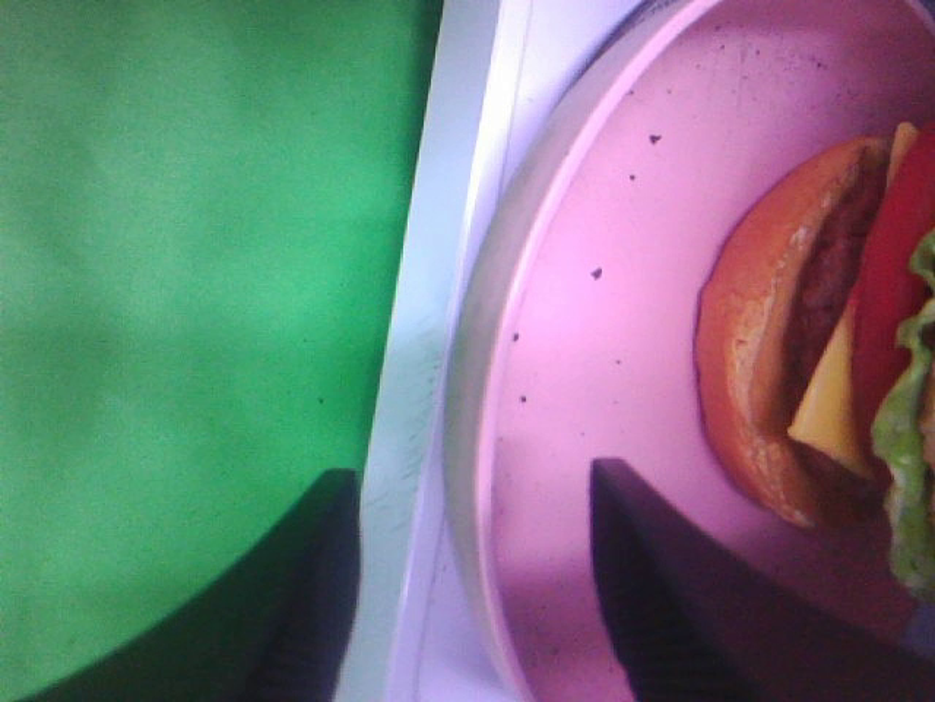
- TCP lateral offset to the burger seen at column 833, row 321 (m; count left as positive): -0.079
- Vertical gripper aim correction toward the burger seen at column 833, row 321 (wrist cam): up
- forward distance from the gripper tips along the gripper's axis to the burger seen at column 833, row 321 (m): 0.060
